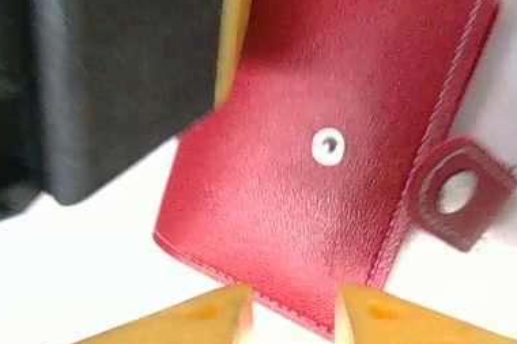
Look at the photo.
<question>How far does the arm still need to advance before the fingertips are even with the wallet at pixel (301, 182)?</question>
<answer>Around 5.1 cm to go.</answer>
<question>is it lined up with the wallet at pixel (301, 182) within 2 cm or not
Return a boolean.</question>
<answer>true</answer>
